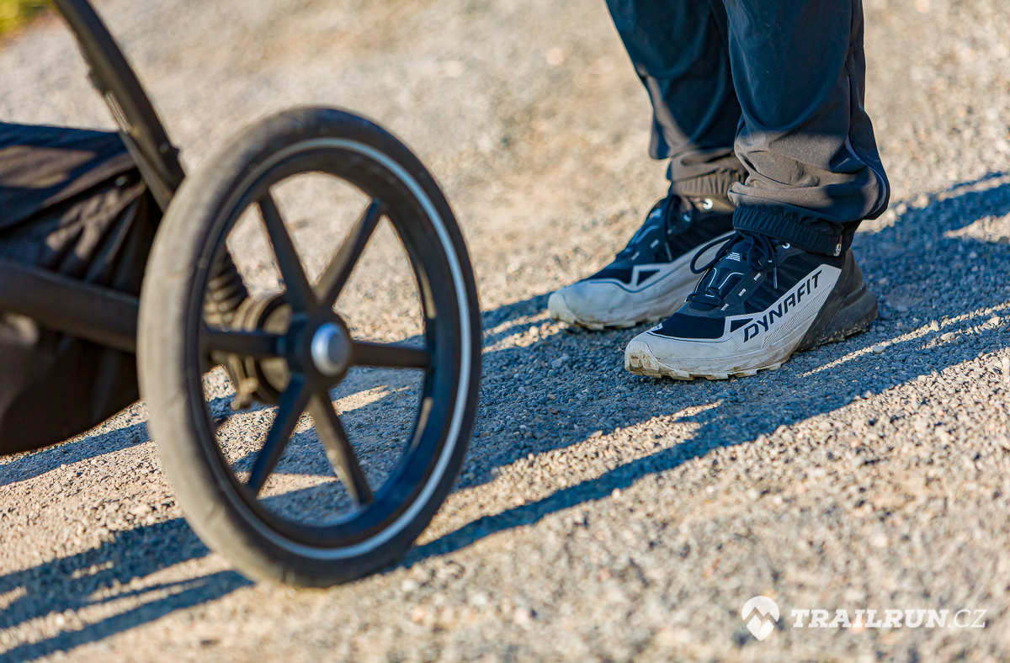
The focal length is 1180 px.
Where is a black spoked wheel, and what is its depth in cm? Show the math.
Location: (308, 350)
Edges: (308, 112), (312, 585)
Span in pixels = sqrt((312 - 308)^2 + (585 - 112)^2) = 473 px
Real span: about 39.9 cm
Depth = focal length * real span / span in pixels = 1180 * 39.9 / 473 = 99.5 cm
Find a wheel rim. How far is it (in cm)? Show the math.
Location: (321, 318)
Edges: (342, 140), (354, 551)
Span in pixels = sqrt((354 - 342)^2 + (551 - 140)^2) = 411 px
Real span: about 34.9 cm
Depth = focal length * real span / span in pixels = 1180 * 34.9 / 411 = 100.2 cm
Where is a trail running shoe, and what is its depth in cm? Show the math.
Location: (756, 312)
Edges: (624, 358), (860, 273)
Span in pixels = sqrt((860 - 624)^2 + (358 - 273)^2) = 251 px
Real span: about 28.4 cm
Depth = focal length * real span / span in pixels = 1180 * 28.4 / 251 = 133.5 cm
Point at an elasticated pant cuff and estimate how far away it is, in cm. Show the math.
Location: (787, 229)
Edges: (733, 211), (840, 246)
Span in pixels = sqrt((840 - 733)^2 + (246 - 211)^2) = 113 px
Real span: about 12.8 cm
Depth = focal length * real span / span in pixels = 1180 * 12.8 / 113 = 133.7 cm
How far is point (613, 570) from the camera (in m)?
1.00
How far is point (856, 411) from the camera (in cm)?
120.1
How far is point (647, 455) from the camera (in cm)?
116.7
